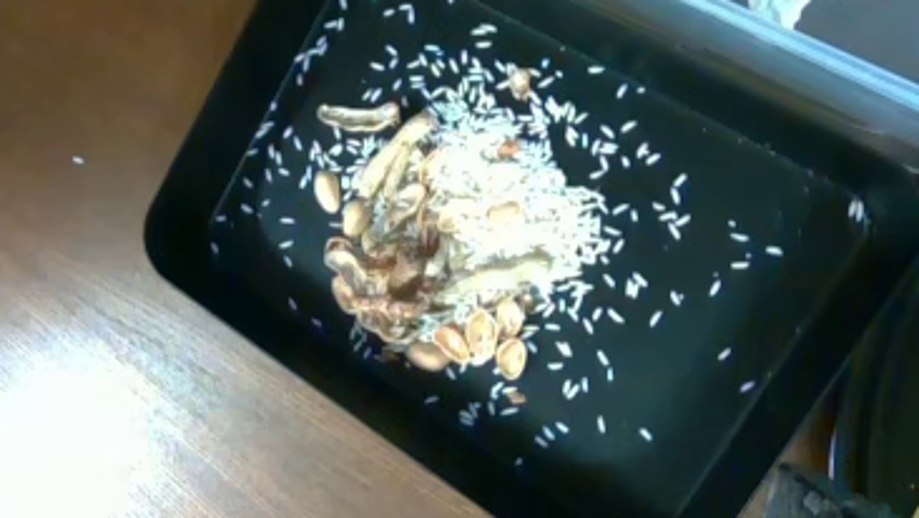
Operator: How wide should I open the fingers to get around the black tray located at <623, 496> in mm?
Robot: 201
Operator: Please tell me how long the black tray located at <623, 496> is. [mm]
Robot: 282
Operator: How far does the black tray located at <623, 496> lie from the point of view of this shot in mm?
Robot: 339
